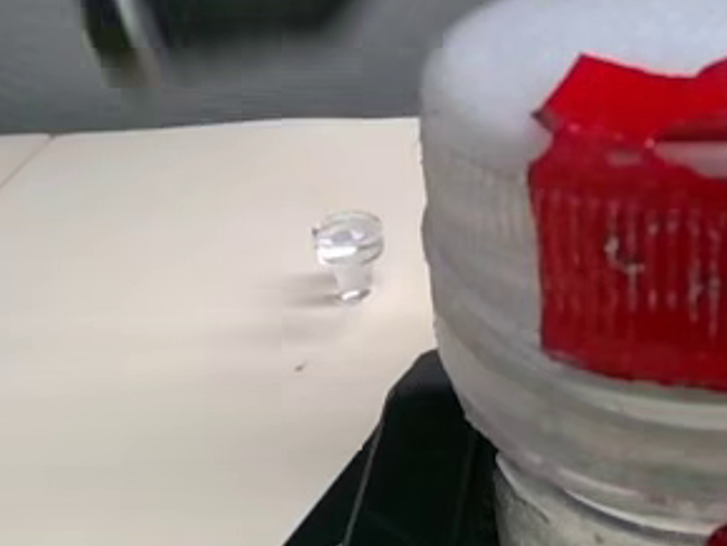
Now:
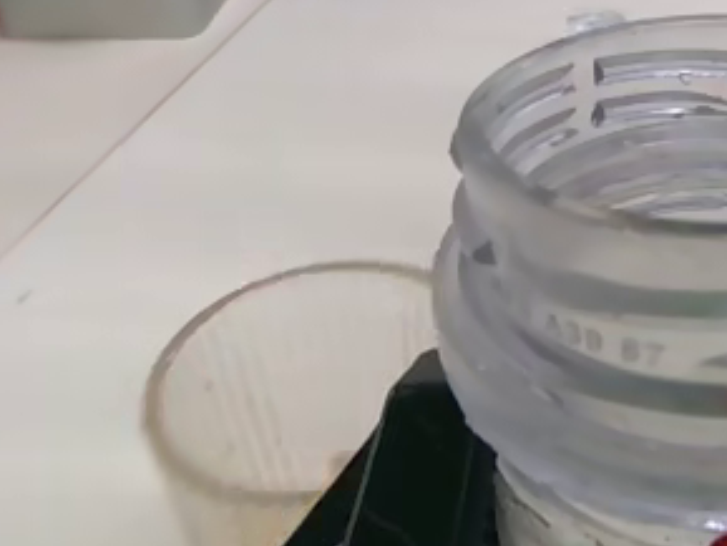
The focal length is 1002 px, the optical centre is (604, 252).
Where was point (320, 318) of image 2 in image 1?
out of view
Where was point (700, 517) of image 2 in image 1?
moved
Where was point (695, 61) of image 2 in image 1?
moved
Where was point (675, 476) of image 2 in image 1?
moved
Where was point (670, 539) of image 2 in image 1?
moved
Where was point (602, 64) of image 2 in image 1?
moved
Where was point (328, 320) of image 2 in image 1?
out of view
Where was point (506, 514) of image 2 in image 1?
on the gripper
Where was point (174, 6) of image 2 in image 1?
out of view
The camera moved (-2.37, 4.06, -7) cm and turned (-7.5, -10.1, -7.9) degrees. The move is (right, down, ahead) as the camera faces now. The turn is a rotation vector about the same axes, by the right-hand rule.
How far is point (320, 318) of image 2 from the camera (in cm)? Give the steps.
In image 1: out of view, so can't triangulate
Depth by eye ≈ 22.2 cm
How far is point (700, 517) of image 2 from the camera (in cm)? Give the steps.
In image 1: it moved, so can't triangulate
Depth by eye ≈ 6.0 cm
